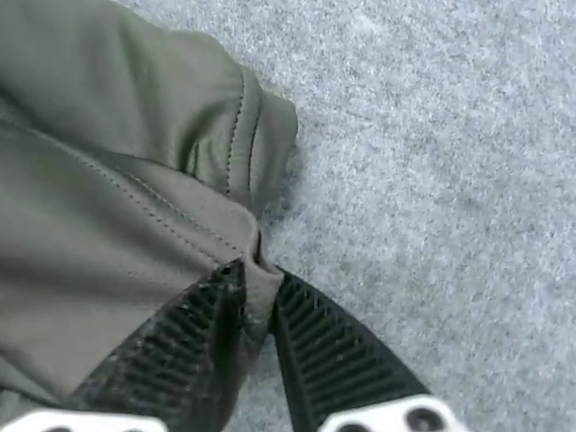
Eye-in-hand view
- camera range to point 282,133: 167 mm
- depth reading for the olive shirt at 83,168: 154 mm
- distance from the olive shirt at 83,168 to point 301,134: 82 mm
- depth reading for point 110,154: 158 mm
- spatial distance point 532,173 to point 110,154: 174 mm
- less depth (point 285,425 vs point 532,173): point 285,425
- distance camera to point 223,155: 158 mm
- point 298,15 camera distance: 192 mm
